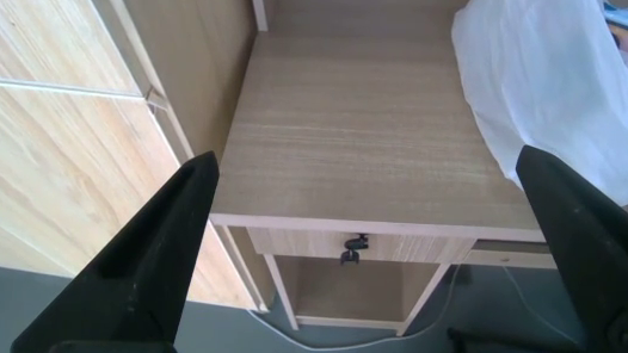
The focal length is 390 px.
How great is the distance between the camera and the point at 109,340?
0.071 m

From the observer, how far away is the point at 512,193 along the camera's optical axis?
0.440 meters

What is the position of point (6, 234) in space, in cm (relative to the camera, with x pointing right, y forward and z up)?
(-62.5, 82.1, -11.8)

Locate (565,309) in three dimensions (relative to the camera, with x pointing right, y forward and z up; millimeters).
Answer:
(694, 1056, -368)

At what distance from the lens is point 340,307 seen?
0.950m

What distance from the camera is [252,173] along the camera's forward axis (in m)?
0.462

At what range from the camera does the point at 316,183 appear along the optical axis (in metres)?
0.453

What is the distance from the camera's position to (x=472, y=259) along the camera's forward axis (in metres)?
0.533

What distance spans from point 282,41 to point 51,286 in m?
1.089

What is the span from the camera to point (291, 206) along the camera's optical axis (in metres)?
0.435

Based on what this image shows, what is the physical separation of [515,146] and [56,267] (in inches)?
40.81

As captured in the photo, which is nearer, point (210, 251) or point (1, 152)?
point (1, 152)

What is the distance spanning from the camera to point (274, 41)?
0.604m

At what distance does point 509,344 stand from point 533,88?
2.795 ft

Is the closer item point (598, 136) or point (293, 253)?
point (598, 136)

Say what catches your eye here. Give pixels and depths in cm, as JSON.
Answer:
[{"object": "bag", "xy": [568, 88], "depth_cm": 37.4}]

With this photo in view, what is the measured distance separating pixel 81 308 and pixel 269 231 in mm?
415

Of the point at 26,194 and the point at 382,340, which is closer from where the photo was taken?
the point at 26,194
